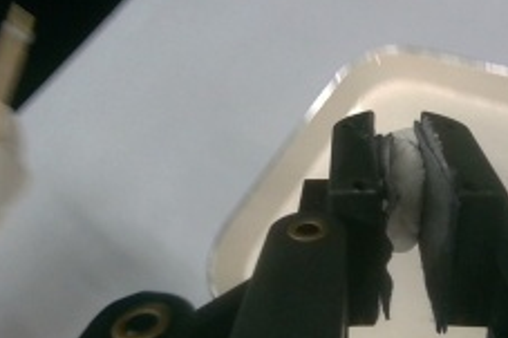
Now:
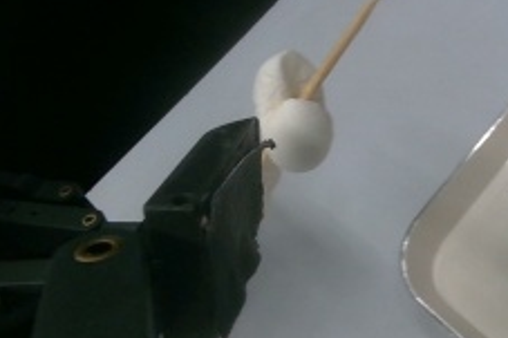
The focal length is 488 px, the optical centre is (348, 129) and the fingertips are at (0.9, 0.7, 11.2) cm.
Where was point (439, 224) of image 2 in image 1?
[250, 228]
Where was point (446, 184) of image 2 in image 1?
[255, 187]
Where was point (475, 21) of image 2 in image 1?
[297, 25]
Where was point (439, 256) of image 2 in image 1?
[249, 260]
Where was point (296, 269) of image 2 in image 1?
[111, 292]
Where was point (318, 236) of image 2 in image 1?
[136, 254]
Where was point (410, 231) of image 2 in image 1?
[219, 239]
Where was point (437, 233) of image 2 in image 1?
[248, 237]
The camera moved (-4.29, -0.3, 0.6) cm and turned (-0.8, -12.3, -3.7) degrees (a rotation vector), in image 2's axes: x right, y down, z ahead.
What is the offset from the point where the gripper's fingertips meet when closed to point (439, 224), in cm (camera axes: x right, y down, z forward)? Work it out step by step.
Same point in image 1: (250, 228)
Lens distortion: small
Corrected for the turn = (250, 228) rotated by (0.8, 12.3, 3.7) degrees = (350, 216)
Parallax in x = 350 - 439 = -89 px
Pixels from centre = 350 - 348 = 2 px
Depth = (focal length × move right - pixels from centre × move ahead) / parallax = (488 × (-4.29) - 2 × 0.6) / (-89) = (-2093.52 - 1.2) / (-89) = -2094.72 / (-89) = 23.5 cm
Right of the camera = (x - centre x) × depth / focal length = (439 - 348) × 23.5 / 488 = 4.4 cm
Down from the camera = (y - centre y) × depth / focal length = (224 - 129) × 23.5 / 488 = 4.6 cm
From the fingertips = (right, down, depth) - fingertips = (4.4, 4.6, 23.5) - (0.9, 0.7, 11.2) = (3.5, 3.9, 12.3) cm
Between the fingers? no
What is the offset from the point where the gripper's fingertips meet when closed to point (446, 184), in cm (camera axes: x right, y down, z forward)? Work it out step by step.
Same point in image 1: (255, 187)
Lens distortion: small
Corrected for the turn = (255, 187) rotated by (0.8, 12.3, 3.7) degrees = (358, 176)
Parallax in x = 358 - 446 = -88 px
Pixels from centre = 358 - 348 = 10 px
Depth = (focal length × move right - pixels from centre × move ahead) / parallax = (488 × (-4.29) - 10 × 0.6) / (-88) = (-2093.52 - 6) / (-88) = -2099.52 / (-88) = 23.9 cm
Right of the camera = (x - centre x) × depth / focal length = (446 - 348) × 23.9 / 488 = 4.8 cm
Down from the camera = (y - centre y) × depth / focal length = (184 - 129) × 23.9 / 488 = 2.7 cm
From the fingertips = (right, down, depth) - fingertips = (4.8, 2.7, 23.9) - (0.9, 0.7, 11.2) = (3.9, 2.0, 12.7) cm
Between the fingers? no
